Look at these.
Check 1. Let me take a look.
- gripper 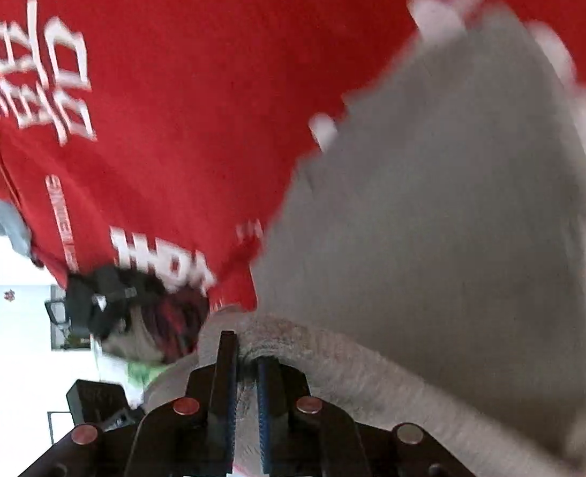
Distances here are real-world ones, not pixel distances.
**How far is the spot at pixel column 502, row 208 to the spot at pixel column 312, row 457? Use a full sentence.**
The spot at pixel column 312, row 457 lies at a distance from the spot at pixel column 502, row 208 of about 18.9 cm.

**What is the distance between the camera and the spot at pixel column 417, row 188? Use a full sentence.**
Looking through the camera, the spot at pixel column 417, row 188 is about 25.4 cm away.

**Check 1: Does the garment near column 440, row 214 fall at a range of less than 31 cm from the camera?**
Yep.

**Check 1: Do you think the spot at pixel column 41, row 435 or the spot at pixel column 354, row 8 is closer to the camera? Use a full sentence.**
Comparing the spot at pixel column 41, row 435 and the spot at pixel column 354, row 8, the smaller distance from the camera belongs to the spot at pixel column 354, row 8.

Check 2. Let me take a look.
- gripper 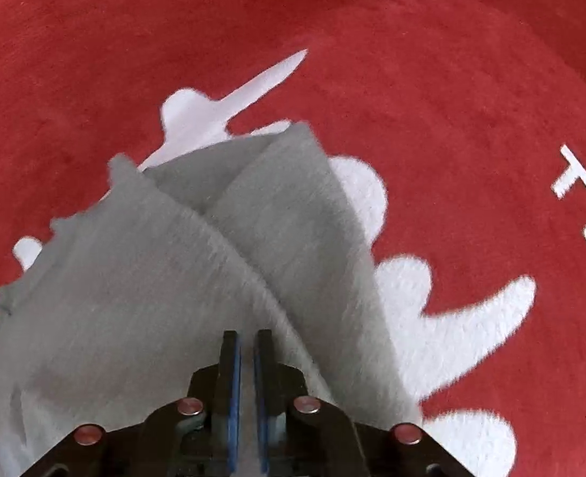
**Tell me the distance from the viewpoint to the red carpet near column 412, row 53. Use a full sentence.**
The camera sees the red carpet near column 412, row 53 at a depth of 17.4 cm.

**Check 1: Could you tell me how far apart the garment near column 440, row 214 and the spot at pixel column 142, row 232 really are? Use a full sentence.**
The 3D distance between the garment near column 440, row 214 and the spot at pixel column 142, row 232 comes to 59.4 cm.

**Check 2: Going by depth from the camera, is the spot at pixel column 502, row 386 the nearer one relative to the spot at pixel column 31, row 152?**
Yep.

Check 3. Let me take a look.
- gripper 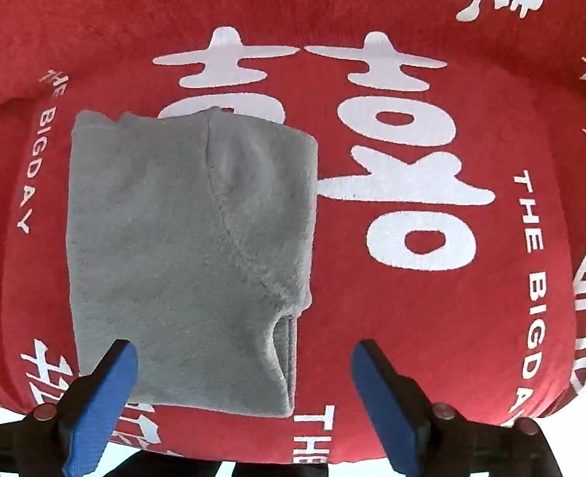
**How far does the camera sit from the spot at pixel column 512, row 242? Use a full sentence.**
Judging by eye, the spot at pixel column 512, row 242 is 33.0 cm from the camera.

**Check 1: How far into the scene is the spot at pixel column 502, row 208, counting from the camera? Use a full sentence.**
The depth at the spot at pixel column 502, row 208 is 18.3 cm.

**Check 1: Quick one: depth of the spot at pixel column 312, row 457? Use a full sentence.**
Relative to the camera, the spot at pixel column 312, row 457 sits at a depth of 6.7 cm.

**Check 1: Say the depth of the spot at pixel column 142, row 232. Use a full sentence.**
Relative to the camera, the spot at pixel column 142, row 232 sits at a depth of 64.5 cm.

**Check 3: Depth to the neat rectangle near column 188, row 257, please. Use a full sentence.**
From where the picture was taken, the neat rectangle near column 188, row 257 is about 26.4 cm away.

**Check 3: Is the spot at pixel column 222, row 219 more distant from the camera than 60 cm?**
Nope.

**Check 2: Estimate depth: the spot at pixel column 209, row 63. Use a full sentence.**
From the lens, the spot at pixel column 209, row 63 is about 22.2 cm away.

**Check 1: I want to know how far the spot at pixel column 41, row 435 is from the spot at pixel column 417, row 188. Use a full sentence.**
The vector from the spot at pixel column 41, row 435 to the spot at pixel column 417, row 188 has a length of 388.9 cm.

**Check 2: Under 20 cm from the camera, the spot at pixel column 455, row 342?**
Yep.

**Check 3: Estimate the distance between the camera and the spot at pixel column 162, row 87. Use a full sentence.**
The distance from the camera to the spot at pixel column 162, row 87 is 36.5 cm.

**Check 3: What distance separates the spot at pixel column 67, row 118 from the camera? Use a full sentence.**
The spot at pixel column 67, row 118 lies at roughly 36.4 cm from the camera.

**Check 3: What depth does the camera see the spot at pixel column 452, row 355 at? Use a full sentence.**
The spot at pixel column 452, row 355 lies at roughly 30.7 cm from the camera.

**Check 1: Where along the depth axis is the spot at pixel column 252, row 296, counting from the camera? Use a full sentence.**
Relative to the camera, the spot at pixel column 252, row 296 sits at a depth of 62.5 cm.

